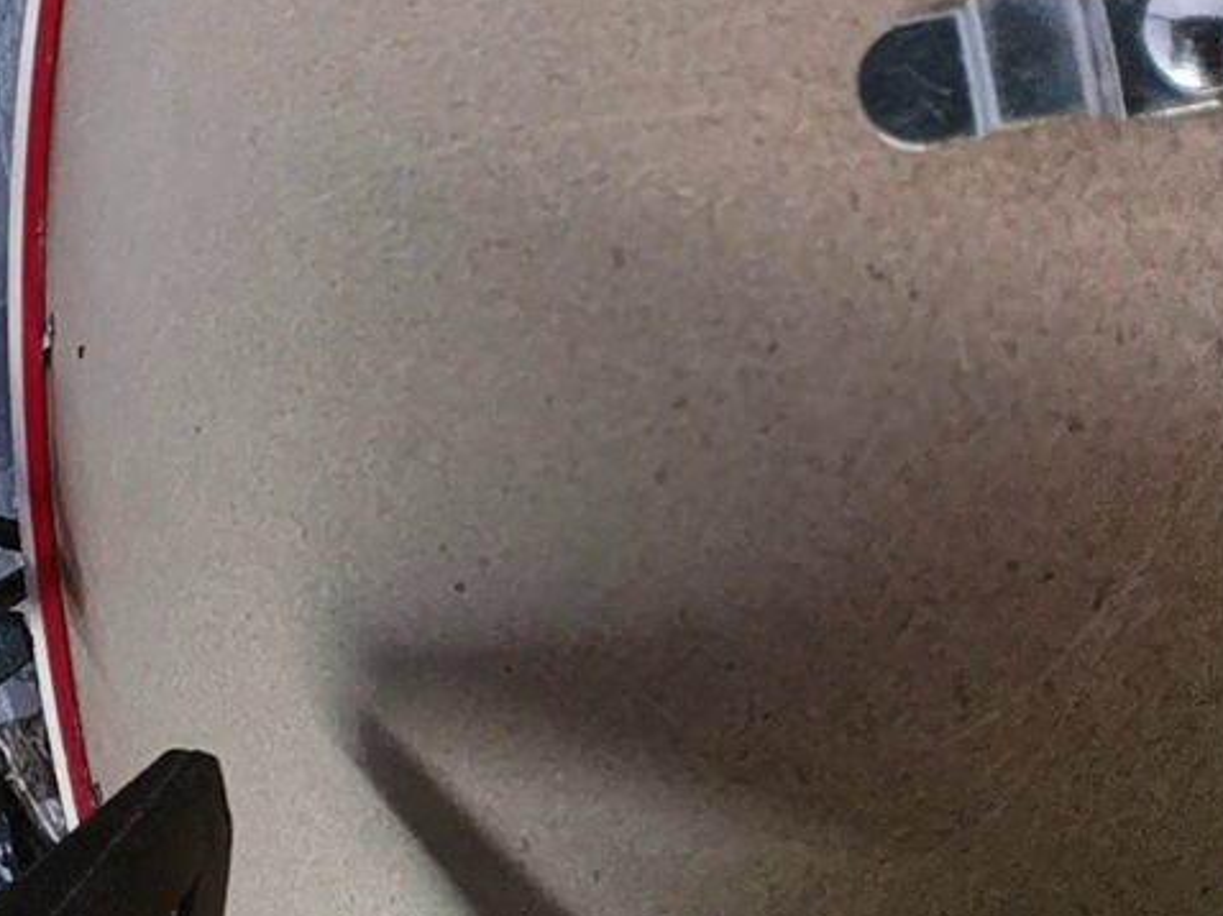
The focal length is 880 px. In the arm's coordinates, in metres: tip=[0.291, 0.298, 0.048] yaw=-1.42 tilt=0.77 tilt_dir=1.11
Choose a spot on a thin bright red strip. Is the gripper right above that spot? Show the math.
Thin bright red strip: at (44, 78)
Going straight down, the gripper lands at: (579, 779)
Offset right in the image ≈ -0.219 m
Offset up in the image ≈ 0.138 m
Image right, in the arm's axes = (cos(yaw), sin(yaw)) = (cos(-1.42), sin(-1.42)) = (0.150, -0.989)
Image up, in the arm's axes = (-sin(yaw), cos(yaw)) = (0.989, 0.150)
Move = offset right × image right + offset up × image up = -0.219 × (0.150, -0.989) + 0.138 × (0.989, 0.150) = (0.104, 0.237) m
Target = tip + move = (0.291, 0.298) + (0.104, 0.237) = (0.395, 0.535) m
Length of the move = √(0.104² + 0.237²) = 0.259 m
Lined up (within 0.02 m)? 0.259 ≥ 0.02, so no
